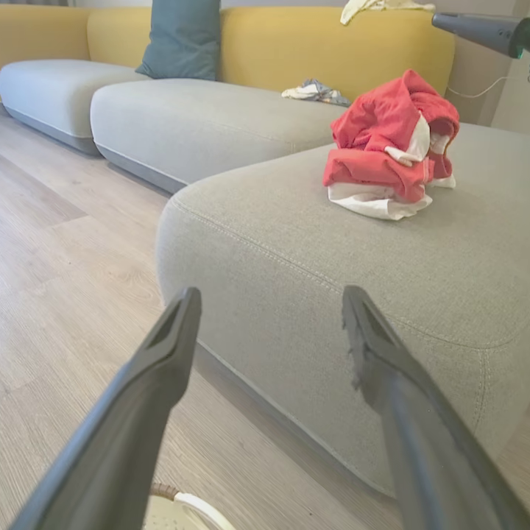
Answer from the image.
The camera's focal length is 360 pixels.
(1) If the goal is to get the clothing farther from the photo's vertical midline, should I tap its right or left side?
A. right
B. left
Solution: B.
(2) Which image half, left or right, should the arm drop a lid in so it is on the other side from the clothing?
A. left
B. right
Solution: A.
